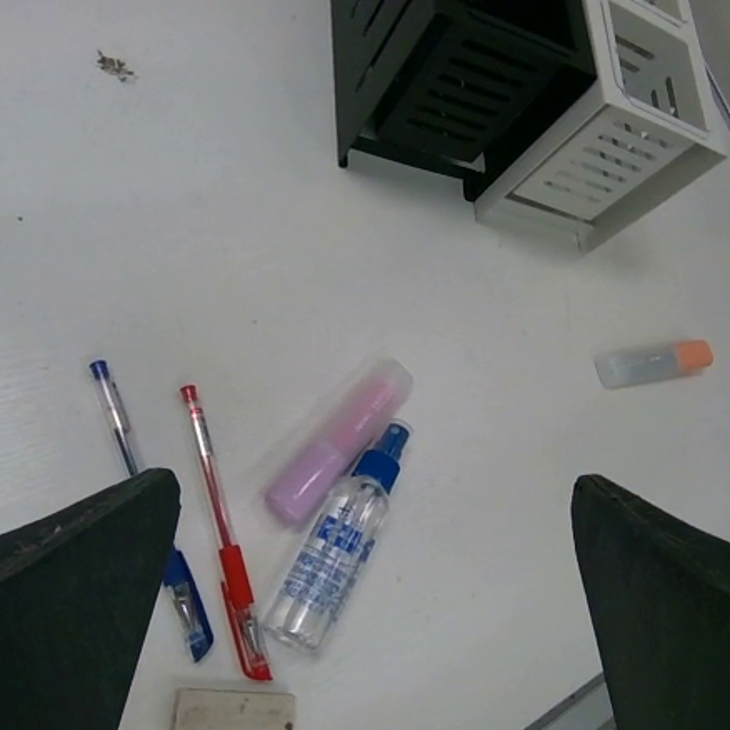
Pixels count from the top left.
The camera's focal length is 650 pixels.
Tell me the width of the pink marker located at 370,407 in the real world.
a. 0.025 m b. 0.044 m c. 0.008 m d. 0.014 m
a

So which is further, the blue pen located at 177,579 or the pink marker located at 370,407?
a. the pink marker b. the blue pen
a

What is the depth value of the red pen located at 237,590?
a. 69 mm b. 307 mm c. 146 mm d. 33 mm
b

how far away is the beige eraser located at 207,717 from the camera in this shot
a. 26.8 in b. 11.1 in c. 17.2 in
b

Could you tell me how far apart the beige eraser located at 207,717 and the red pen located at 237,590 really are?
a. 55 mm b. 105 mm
a

